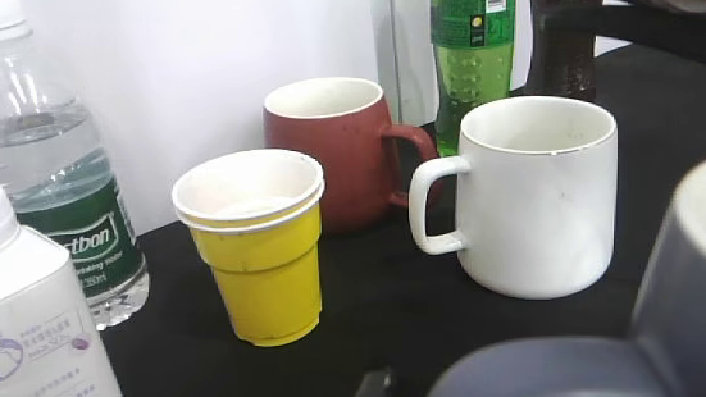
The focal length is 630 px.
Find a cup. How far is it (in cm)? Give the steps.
Position in the image: (534, 165)
Edge pixels: (409, 197), (615, 197)
Size in the image = 615 − 409 = 206 px
Physical size ≈ 10.8 cm
Depth = focal length × physical size / size in the image = 630 × 10.8 / 206 = 33.0 cm
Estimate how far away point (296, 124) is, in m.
0.378
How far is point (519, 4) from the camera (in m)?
0.593
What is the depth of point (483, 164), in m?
0.318
